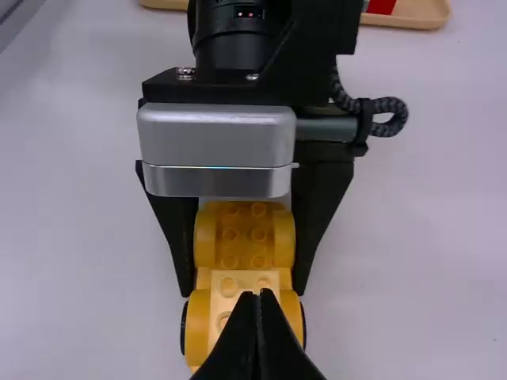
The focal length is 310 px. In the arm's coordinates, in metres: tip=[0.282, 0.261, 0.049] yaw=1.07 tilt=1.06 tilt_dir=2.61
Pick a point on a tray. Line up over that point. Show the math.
Tray: pixel (410, 13)
Spot straight below the gripper: (246, 351)
Offset right in the image ≈ 0.190 m
Offset up in the image ≈ 0.363 m
Image right, in the arm's axes = (cos(yaw), sin(yaw)) = (cos(1.07), sin(1.07)) = (0.480, 0.877)
Image up, in the arm's axes = (-sin(yaw), cos(yaw)) = (-0.877, 0.480)
Move = offset right × image right + offset up × image up = 0.190 × (0.480, 0.877) + 0.363 × (-0.877, 0.480) = (-0.227, 0.341) m
Target = tip + move = (0.282, 0.261) + (-0.227, 0.341) = (0.055, 0.602) m
Distance to move = √((-0.227)² + 0.341²) = 0.410 m
Lined up before moving (within 0.02 m)? 0.410 ≥ 0.02, so no
